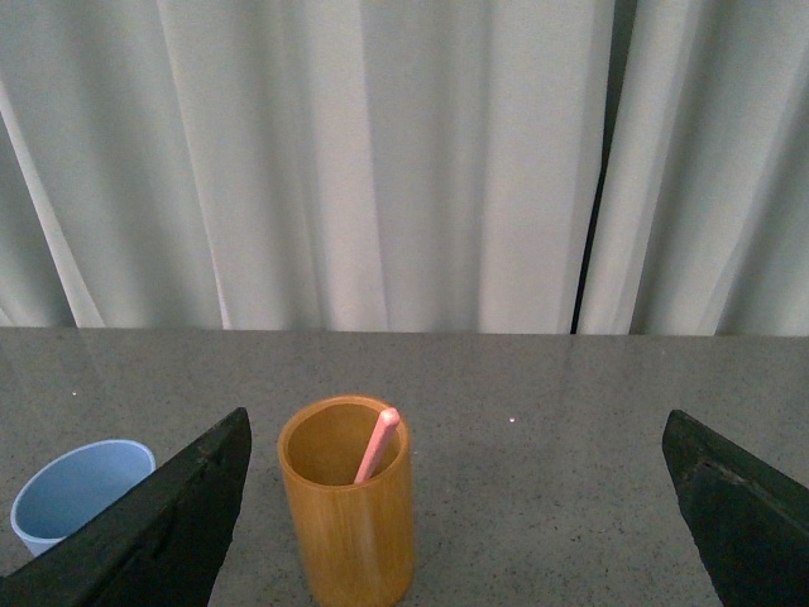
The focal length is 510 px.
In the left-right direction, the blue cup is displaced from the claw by 22.4 cm left.
